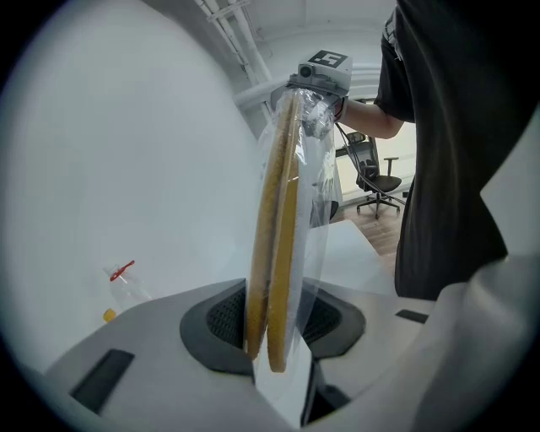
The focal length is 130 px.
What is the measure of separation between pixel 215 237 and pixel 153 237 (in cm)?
27.5

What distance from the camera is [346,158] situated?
2.021 meters

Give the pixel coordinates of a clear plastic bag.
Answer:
(320, 190)

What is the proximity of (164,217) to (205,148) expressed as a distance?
46.2 centimetres

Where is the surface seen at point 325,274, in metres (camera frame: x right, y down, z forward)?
(0.161, 0.176, 0.340)

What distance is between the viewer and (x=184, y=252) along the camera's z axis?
14.37 inches

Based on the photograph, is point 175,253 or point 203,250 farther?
point 203,250

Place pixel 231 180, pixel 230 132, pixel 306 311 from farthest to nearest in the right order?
pixel 230 132 > pixel 231 180 > pixel 306 311

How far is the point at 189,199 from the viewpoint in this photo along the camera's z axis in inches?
17.40

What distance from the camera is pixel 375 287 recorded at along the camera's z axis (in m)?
0.237

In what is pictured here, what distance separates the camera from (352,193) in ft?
7.146

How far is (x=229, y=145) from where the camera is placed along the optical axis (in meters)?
0.908

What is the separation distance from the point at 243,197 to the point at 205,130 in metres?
0.515

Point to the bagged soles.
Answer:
(272, 211)

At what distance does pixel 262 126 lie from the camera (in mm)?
1839

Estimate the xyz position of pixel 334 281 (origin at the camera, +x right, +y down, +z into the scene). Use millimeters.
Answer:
(177, 183, 308)

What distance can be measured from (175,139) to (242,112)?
5.399ft

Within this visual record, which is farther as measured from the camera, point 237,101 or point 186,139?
point 237,101

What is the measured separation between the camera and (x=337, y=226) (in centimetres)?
51.9
